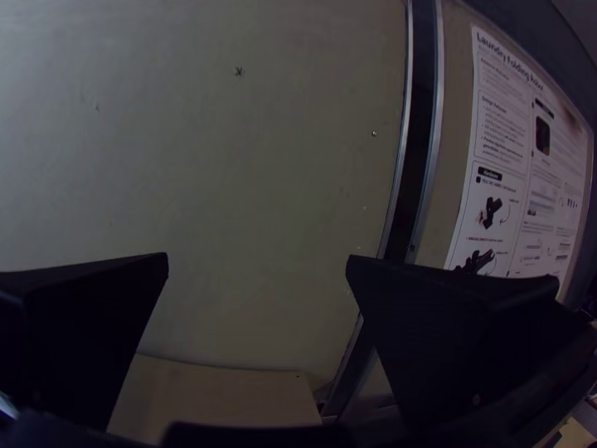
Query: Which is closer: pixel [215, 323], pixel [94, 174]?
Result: pixel [94, 174]
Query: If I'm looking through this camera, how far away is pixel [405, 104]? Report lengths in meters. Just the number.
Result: 0.571
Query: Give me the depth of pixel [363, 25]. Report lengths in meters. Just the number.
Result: 0.517
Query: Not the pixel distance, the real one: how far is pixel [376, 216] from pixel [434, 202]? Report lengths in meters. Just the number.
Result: 0.156
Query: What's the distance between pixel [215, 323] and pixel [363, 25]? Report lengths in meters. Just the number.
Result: 0.757
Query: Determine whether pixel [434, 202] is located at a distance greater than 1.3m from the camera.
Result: No.
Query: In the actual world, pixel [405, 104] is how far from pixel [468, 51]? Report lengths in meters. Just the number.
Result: 0.292
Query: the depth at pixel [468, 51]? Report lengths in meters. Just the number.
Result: 0.562
